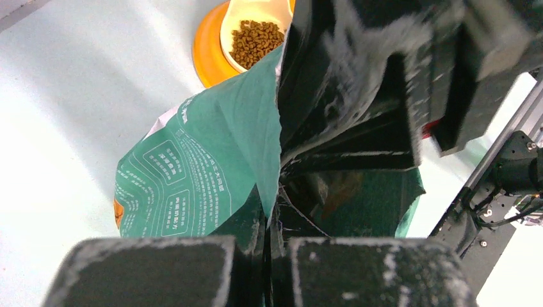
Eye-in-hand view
Find which of the spot at pixel (244, 217) and the spot at pixel (190, 190) lies farther from the camera.
Answer: spot at pixel (190, 190)
Need depth of the spot at pixel (448, 130) from the camera. Give it in inches.
Answer: 4.2
How far does the spot at pixel (263, 114) lie from the point of view of this shot in inches?
Answer: 4.5
The spot at pixel (294, 212) or the spot at pixel (99, 160): which one is farther away from the camera?
Answer: spot at pixel (99, 160)
